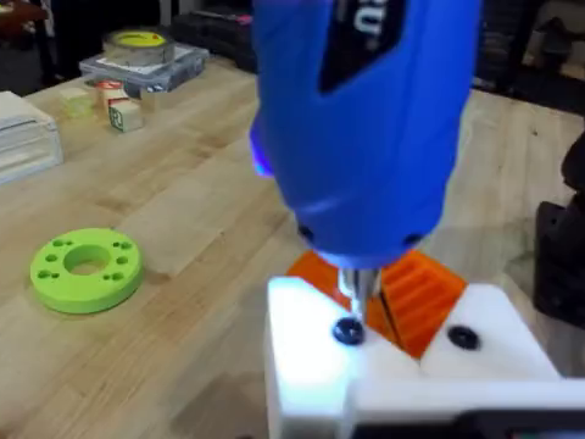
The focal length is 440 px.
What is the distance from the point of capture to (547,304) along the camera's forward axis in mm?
413

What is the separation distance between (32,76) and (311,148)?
10.971 ft

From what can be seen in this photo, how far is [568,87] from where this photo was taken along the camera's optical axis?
63.06 inches

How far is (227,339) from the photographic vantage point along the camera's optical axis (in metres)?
0.339

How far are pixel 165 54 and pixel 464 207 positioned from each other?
503 mm

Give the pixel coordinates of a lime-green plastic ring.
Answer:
[85, 268]

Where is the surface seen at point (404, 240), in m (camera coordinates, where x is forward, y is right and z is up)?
(0.128, 0.031, -0.006)

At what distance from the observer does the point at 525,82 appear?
163.7 cm

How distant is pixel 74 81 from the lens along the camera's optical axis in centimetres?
69.0

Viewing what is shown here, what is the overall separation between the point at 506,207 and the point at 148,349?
44.6 cm

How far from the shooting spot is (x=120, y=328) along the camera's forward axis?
33.1 centimetres

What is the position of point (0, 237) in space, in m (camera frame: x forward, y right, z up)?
(0.388, -0.270, -0.016)

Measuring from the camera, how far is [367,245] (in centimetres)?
12.7

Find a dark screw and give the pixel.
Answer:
[349, 329]

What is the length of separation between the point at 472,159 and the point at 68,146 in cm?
54.3

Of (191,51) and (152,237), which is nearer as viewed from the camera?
(152,237)

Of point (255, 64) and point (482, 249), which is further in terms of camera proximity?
point (255, 64)

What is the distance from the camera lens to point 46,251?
1.166 ft
